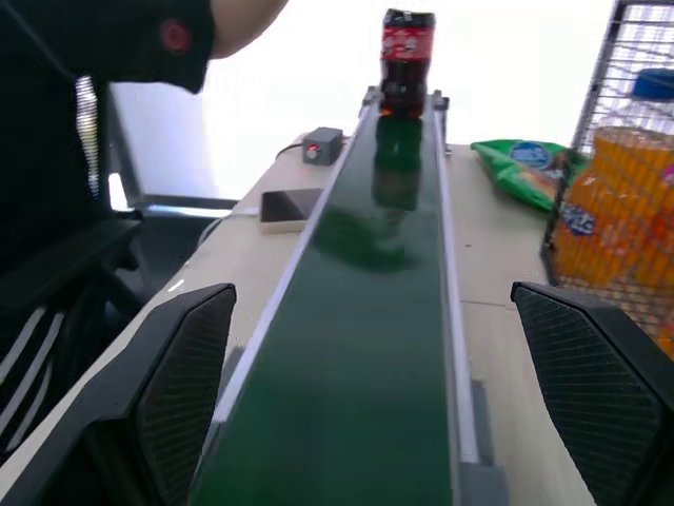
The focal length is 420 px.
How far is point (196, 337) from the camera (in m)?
0.077
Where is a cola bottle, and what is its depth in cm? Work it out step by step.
Location: (408, 31)
Opposite edges: (382, 61), (429, 66)
Apparent size = sqrt((429 - 382)^2 + (66 - 61)^2) = 47 px
Actual size: about 5.4 cm
Distance from the camera = focal length * actual size / apparent size = 420 * 5.4 / 47 = 48.3 cm
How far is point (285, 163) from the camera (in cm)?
58.7
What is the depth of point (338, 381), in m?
0.168
